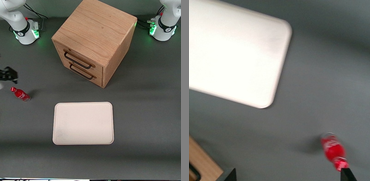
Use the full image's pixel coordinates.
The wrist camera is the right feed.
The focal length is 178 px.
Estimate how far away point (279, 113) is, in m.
0.569
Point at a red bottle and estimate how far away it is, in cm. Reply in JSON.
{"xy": [333, 151], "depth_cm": 44.4}
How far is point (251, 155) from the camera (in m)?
0.591
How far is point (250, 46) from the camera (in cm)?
54.0
